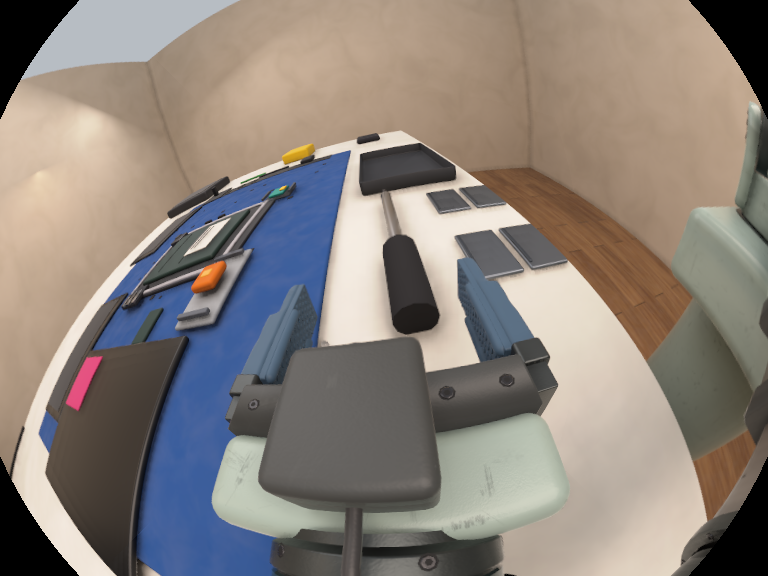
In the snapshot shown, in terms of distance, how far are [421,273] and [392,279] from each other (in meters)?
0.03

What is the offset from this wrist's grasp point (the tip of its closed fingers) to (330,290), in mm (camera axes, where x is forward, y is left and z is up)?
(151, 66, -2)

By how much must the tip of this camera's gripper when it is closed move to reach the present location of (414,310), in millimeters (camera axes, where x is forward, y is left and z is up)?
(58, -27, -18)

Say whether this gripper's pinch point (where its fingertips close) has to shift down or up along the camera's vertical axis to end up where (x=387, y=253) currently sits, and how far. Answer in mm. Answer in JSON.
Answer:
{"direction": "up", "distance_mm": 41}

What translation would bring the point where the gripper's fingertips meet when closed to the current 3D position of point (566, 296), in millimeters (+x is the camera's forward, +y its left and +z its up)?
(67, -200, -8)

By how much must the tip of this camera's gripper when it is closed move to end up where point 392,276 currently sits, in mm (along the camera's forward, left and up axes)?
(94, -9, 13)

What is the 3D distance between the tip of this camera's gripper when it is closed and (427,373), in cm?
9.1

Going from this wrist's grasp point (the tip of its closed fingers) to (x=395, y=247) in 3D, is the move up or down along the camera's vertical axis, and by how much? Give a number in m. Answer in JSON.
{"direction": "up", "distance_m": 0.047}

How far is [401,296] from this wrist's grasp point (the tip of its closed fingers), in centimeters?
6.7

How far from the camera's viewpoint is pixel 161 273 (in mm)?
441

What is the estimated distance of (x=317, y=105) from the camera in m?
2.12

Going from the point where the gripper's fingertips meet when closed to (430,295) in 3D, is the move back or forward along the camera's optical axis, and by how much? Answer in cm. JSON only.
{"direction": "forward", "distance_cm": 6.7}

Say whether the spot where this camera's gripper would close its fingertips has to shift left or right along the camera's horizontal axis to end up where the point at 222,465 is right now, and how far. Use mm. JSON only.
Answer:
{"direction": "left", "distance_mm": 46}

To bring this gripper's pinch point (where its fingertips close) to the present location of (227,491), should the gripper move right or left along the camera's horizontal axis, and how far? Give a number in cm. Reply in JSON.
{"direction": "left", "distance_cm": 4.1}

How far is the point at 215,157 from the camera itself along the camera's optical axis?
89.79 inches

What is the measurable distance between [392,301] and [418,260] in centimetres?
6.2

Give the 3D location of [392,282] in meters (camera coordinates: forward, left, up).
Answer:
(0.247, -0.008, 0.005)

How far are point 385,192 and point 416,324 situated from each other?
31.3 centimetres

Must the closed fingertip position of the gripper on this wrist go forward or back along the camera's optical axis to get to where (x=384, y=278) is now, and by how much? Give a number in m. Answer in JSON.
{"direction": "forward", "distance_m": 0.148}

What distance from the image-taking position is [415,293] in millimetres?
220
